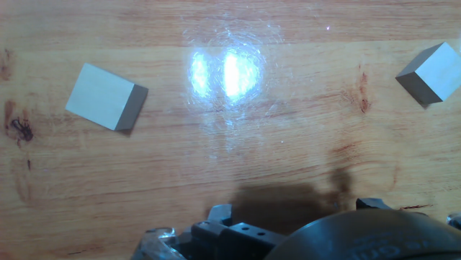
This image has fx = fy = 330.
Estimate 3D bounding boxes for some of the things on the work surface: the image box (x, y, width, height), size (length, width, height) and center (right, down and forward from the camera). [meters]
silver metal cube: [66, 64, 82, 67]; [0.065, 0.057, 0.060]; [-0.142, -0.037, 0.397] m

